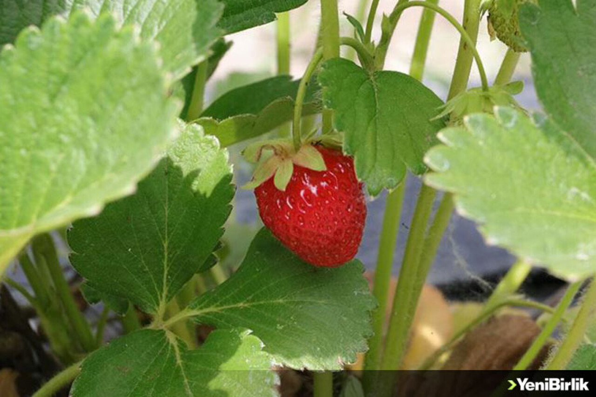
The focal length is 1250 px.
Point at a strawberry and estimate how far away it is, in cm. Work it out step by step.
Location: (313, 204)
Edge pixels: (283, 145), (344, 262)
Size in pixels = √((344 - 283)² + (262 - 145)²) = 132 px
Actual size ≈ 3.5 cm
Distance from the camera = focal length × actual size / size in pixels = 1250 × 3.5 / 132 = 33.1 cm
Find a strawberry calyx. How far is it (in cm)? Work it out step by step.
Location: (286, 158)
Edge pixels: (242, 186), (341, 142)
Size in pixels = √((341 - 242)² + (186 - 142)²) = 108 px
Actual size ≈ 2.9 cm
Distance from the camera = focal length × actual size / size in pixels = 1250 × 2.9 / 108 = 33.6 cm
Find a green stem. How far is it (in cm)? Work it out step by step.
Location: (383, 273)
Edge pixels: (371, 373), (403, 180)
Size in pixels = √((403 - 371)² + (373 - 180)²) = 196 px
Actual size ≈ 6.4 cm
Distance from the camera = focal length × actual size / size in pixels = 1250 × 6.4 / 196 = 40.8 cm
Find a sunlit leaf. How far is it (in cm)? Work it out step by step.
Location: (159, 226)
Edge pixels: (100, 290), (225, 152)
Size in pixels = √((225 - 100)² + (290 - 152)²) = 186 px
Actual size ≈ 4.9 cm
Distance from the camera = focal length × actual size / size in pixels = 1250 × 4.9 / 186 = 32.9 cm
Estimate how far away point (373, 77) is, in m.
0.326
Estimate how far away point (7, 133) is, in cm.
26.0
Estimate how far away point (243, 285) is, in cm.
34.7
